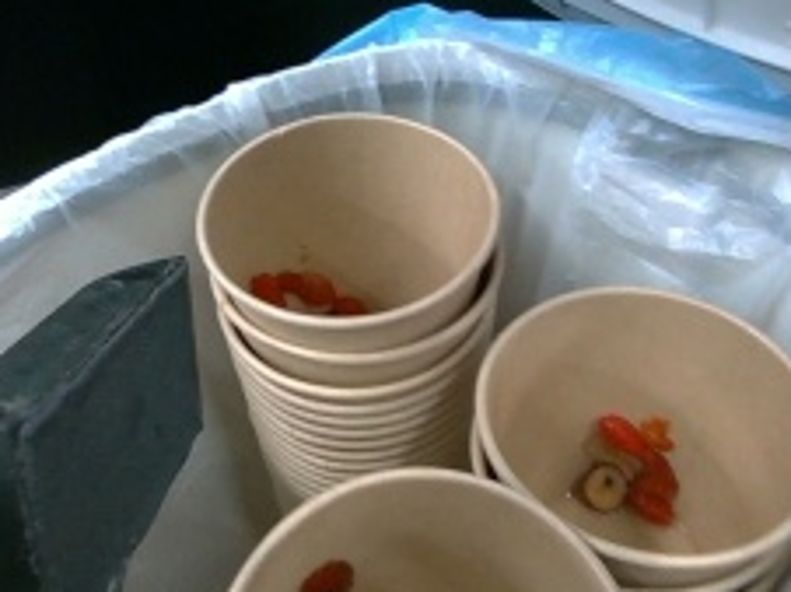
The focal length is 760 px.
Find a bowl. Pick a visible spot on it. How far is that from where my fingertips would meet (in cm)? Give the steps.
Where the fingertips would meet: at (502, 289), depth: about 11.2 cm
Bowl: at (467, 583), depth: about 16.2 cm
Ahead = object depth - fingertip depth = 16.2 - 11.2 = 5.0 cm
Right of the fingertips: about -0.4 cm
Down from the fingertips: about 6.5 cm
Distance = sqrt(ahead^2 + right^2 + down^2) = sqrt(5.0^2 + (-0.4)^2 + 6.5^2) = 8.2 cm
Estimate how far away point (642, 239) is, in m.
0.212
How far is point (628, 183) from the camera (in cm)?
21.0
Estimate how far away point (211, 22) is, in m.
1.082
